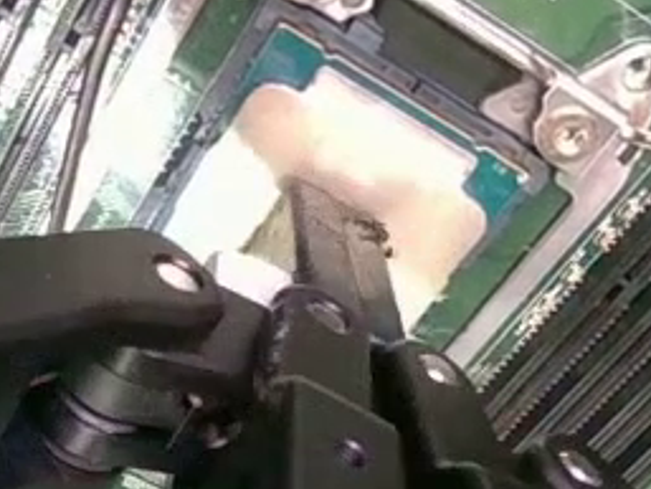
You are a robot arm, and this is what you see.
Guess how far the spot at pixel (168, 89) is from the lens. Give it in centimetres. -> Looking through the camera, the spot at pixel (168, 89) is about 15.4 cm away.
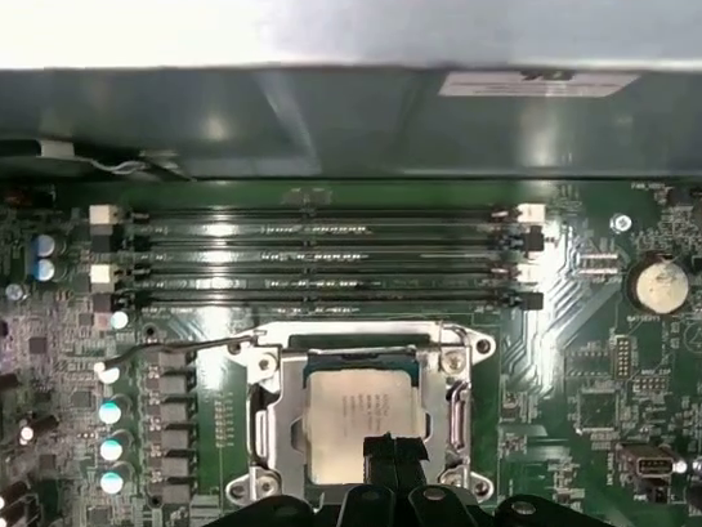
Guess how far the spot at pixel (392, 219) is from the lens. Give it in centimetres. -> Looking through the camera, the spot at pixel (392, 219) is about 19.1 cm away.
